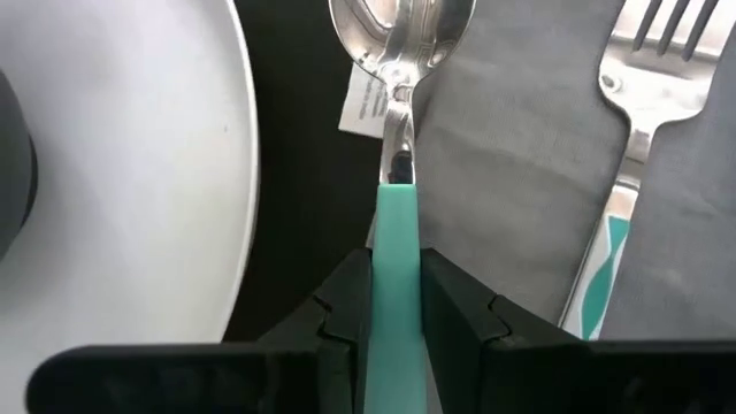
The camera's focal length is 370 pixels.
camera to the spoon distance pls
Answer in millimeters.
110 millimeters
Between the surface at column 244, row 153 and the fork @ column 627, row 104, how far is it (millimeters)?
122 millimeters
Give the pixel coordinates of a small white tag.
column 367, row 104
